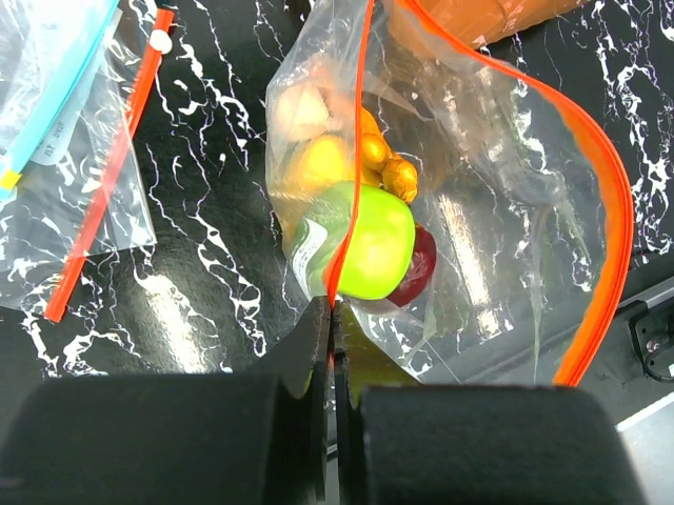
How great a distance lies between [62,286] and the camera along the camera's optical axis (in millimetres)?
329

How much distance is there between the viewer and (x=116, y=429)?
3.2 centimetres

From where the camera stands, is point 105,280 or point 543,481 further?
point 105,280

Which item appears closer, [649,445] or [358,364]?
[649,445]

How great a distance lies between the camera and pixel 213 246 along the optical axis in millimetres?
356

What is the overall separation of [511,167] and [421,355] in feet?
0.693

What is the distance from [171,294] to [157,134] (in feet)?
0.442

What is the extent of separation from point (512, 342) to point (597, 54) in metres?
0.323

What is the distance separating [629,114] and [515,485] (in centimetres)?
54.9

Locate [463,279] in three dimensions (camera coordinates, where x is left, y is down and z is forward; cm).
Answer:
(-12.6, 2.3, 41.4)

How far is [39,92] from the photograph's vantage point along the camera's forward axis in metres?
0.302

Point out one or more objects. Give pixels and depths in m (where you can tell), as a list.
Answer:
- red-orange zipper (608,201)
- blue-stripped bag (46,95): 0.301 m
- green apple (370,246): 0.233 m

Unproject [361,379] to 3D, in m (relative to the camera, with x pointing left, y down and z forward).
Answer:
(-0.005, 0.024, 0.082)

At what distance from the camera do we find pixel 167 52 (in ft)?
1.103

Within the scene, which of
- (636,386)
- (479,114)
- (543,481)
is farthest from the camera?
(636,386)

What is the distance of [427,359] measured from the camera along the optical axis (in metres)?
0.409

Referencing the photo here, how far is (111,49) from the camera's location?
0.322 m

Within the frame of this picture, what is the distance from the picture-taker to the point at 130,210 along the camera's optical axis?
0.337m
